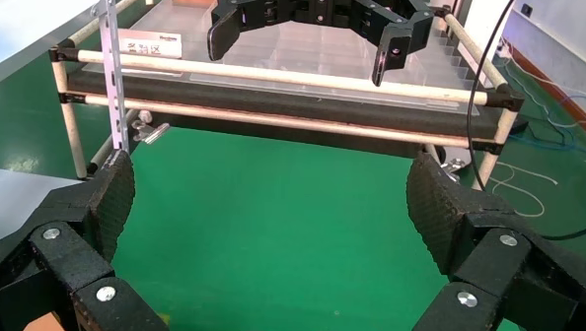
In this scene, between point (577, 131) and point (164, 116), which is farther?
point (577, 131)

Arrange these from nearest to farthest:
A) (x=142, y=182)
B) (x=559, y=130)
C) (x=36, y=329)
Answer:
(x=36, y=329) → (x=142, y=182) → (x=559, y=130)

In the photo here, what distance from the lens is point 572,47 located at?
9.382 feet

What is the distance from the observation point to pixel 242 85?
3.469 feet

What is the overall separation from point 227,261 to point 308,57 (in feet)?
2.456

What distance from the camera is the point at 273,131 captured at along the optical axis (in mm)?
1070

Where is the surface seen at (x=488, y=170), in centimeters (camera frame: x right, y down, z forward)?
(45.4, 1.1, 105.6)

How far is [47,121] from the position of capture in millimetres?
2190

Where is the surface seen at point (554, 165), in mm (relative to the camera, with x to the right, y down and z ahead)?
(1356, -2, 2378)

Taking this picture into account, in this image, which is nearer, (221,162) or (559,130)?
(221,162)

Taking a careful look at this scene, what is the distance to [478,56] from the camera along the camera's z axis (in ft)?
3.829

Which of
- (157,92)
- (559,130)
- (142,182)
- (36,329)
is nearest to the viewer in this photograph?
(36,329)

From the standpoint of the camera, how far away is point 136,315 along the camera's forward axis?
3.18 inches

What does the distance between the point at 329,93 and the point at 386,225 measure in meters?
0.463

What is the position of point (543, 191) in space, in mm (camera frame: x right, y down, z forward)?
(1185, 121, 2179)

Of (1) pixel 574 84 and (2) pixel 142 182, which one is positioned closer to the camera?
(2) pixel 142 182

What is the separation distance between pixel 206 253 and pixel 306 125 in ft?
1.672

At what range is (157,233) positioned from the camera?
0.605 meters

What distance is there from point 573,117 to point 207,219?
2834 millimetres

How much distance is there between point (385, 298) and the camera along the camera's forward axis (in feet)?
1.880

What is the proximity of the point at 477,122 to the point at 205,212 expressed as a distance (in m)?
0.690

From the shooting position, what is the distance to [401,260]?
62.9cm

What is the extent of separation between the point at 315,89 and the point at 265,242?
544 millimetres
